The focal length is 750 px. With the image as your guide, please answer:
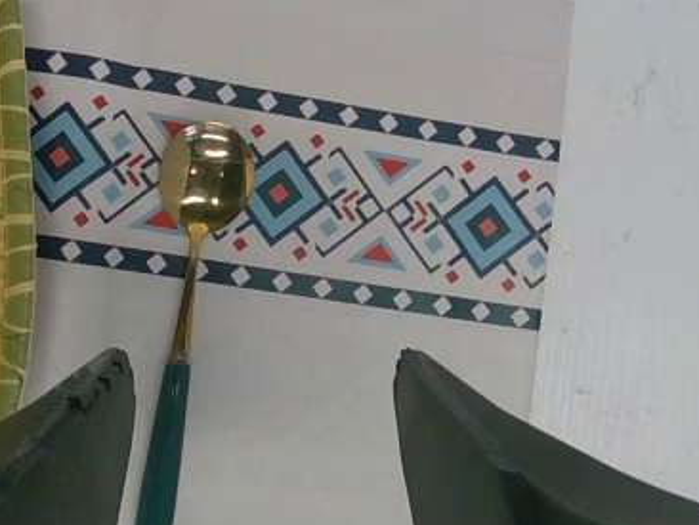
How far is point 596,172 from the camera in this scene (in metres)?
0.362

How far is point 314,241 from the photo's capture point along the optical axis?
0.331m

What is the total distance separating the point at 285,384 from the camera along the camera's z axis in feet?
1.073

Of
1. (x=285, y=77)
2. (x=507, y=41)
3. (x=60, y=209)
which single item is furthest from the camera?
(x=507, y=41)

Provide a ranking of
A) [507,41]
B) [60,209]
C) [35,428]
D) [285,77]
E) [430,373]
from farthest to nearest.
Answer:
1. [507,41]
2. [285,77]
3. [60,209]
4. [430,373]
5. [35,428]

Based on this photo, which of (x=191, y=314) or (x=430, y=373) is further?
(x=191, y=314)

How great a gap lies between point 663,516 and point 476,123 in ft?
0.956

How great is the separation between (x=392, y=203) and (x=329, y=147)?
3.8 centimetres

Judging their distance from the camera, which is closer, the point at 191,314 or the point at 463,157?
the point at 191,314

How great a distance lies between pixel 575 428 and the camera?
357 millimetres

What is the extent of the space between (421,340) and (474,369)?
0.094 ft

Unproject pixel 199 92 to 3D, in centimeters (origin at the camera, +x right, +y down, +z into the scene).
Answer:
(-6.6, -7.4, 32.1)

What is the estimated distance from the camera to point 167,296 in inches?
12.43

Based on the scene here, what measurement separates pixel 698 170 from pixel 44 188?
0.304m

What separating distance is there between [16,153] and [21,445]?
214 millimetres

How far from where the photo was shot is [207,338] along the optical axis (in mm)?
320

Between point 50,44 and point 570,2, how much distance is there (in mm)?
238

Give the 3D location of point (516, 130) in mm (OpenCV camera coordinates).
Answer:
(76, -60, 352)

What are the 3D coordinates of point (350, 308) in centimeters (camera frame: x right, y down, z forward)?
(0.0, 2.1, 33.4)

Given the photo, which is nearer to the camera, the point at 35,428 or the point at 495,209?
the point at 35,428

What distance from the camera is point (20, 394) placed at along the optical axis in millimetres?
270

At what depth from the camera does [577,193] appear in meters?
0.360

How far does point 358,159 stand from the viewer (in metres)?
0.336
